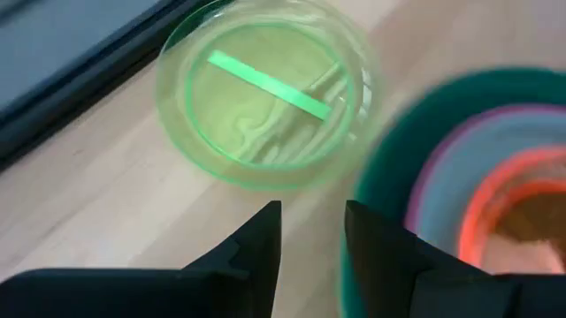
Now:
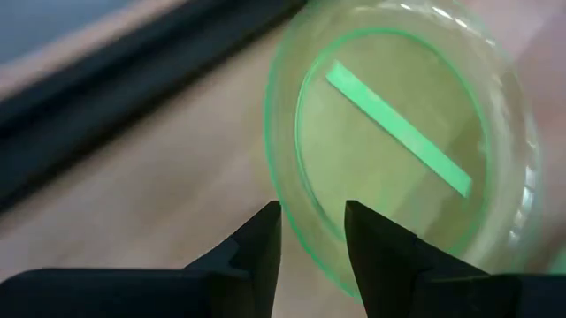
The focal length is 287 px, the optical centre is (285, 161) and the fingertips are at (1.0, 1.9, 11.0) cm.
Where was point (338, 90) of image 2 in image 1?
[218, 66]
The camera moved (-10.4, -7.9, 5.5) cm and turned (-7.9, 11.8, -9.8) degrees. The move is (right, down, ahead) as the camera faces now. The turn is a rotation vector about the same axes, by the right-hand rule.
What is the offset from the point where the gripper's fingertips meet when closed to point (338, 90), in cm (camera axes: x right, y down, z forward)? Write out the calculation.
Same point in image 1: (218, 66)
Lens distortion: small
Without the rotation = (218, 66) rotated by (7.9, -11.8, 9.8) degrees = (169, -6)
Parallax in x = 169 - 338 = -169 px
Pixels from centre = 169 - 285 = -116 px
Depth = (focal length * move right - pixels from centre * move ahead) / parallax = (287 * (-10.4) - (-116) * 5.5) / (-169) = (-2984.8 - (-638)) / (-169) = -2346.8 / (-169) = 13.9 cm
Right of the camera = (x - centre x) * depth / focal length = (338 - 285) * 13.9 / 287 = 2.6 cm
Down from the camera = (y - centre y) * depth / focal length = (90 - 161) * 13.9 / 287 = -3.4 cm
From the fingertips = (right, down, depth) - fingertips = (2.6, -3.4, 13.9) - (1.0, 1.9, 11.0) = (1.6, -5.3, 2.9) cm
Between the fingers? no
